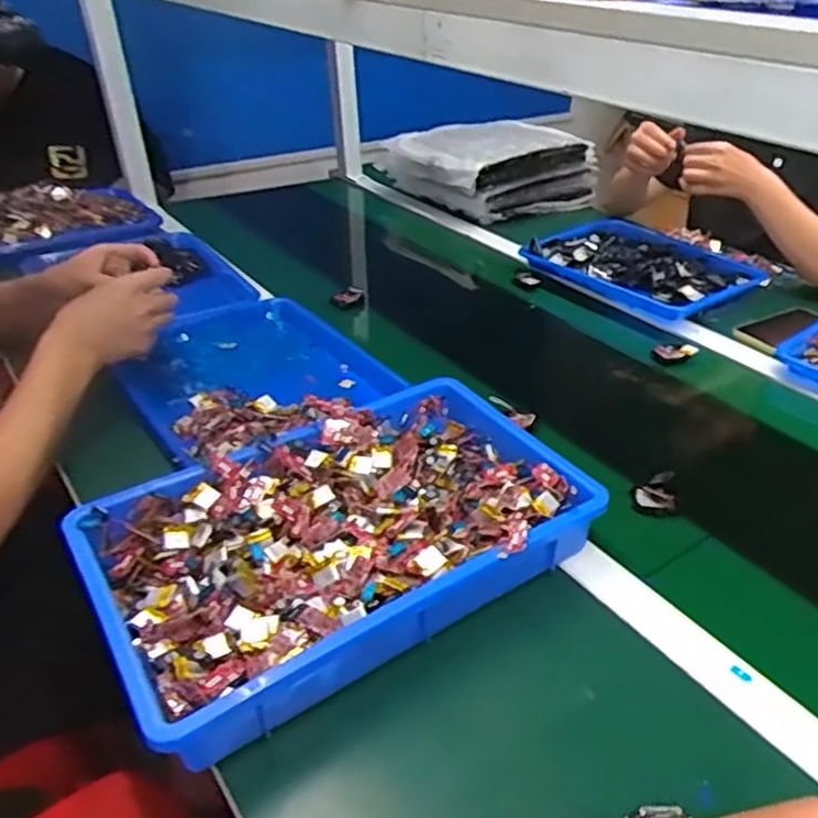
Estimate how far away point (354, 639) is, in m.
0.57
